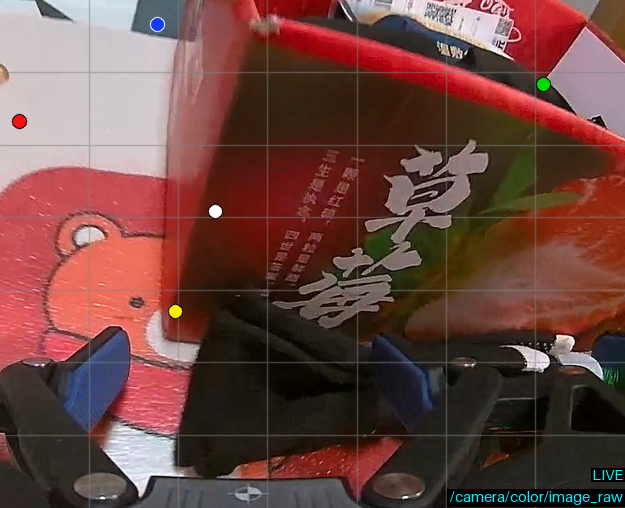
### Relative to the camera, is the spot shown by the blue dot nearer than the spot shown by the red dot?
No.

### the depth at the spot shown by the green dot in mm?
307 mm.

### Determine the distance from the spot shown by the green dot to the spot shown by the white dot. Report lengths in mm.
274 mm.

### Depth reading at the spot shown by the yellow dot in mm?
169 mm.

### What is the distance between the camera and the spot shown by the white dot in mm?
133 mm.

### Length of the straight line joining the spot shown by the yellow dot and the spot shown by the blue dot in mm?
267 mm.

